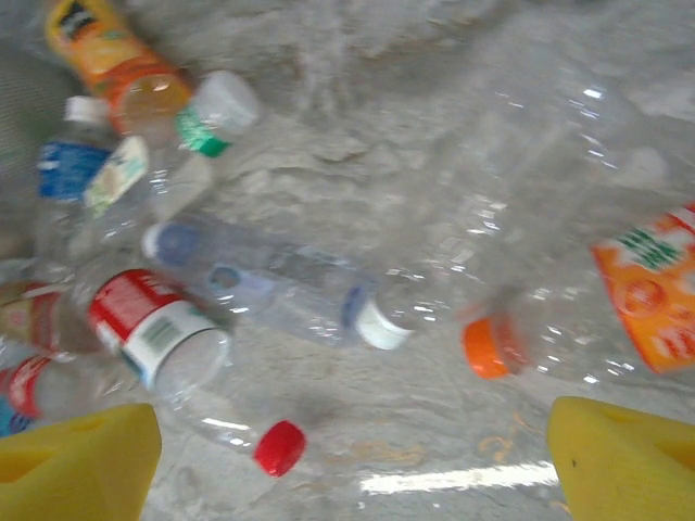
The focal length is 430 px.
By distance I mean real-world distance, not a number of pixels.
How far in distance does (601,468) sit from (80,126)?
0.423 metres

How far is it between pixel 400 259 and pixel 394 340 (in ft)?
0.170

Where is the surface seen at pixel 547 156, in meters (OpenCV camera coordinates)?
(0.103, -0.054, 0.218)

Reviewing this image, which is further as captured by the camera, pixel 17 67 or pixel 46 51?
pixel 46 51

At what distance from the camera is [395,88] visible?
260 millimetres

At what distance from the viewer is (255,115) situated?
287 millimetres

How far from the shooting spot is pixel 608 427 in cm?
7.4

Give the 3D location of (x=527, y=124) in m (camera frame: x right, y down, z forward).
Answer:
(0.094, -0.072, 0.223)

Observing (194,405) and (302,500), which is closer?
(302,500)

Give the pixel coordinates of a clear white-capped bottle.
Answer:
(283,287)

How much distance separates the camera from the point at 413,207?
0.255m

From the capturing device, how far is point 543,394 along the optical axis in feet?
0.721

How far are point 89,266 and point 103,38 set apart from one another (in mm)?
178

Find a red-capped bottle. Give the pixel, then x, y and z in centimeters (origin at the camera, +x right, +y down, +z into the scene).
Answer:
(164, 331), at (-12.6, 4.8, 28.9)

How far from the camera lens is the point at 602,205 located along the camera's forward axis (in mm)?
206

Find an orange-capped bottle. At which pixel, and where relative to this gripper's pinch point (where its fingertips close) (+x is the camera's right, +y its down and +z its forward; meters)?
(608, 315), offset (0.099, -0.014, 0.069)

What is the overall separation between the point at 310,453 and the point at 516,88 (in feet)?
0.867

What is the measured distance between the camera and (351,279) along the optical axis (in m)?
0.232

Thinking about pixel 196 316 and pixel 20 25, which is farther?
pixel 20 25

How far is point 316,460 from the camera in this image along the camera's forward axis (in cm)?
29.2
